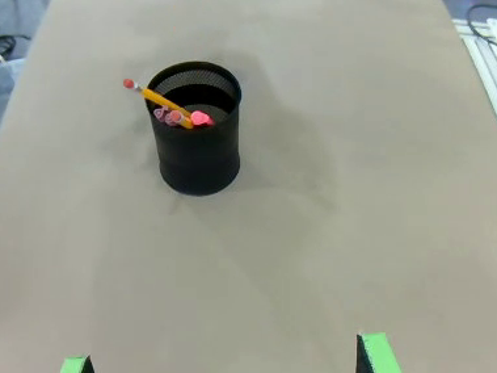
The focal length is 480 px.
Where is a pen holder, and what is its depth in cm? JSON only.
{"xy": [198, 156], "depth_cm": 40.9}
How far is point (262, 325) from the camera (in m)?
0.400
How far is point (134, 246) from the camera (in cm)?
44.0
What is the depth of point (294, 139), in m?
0.492
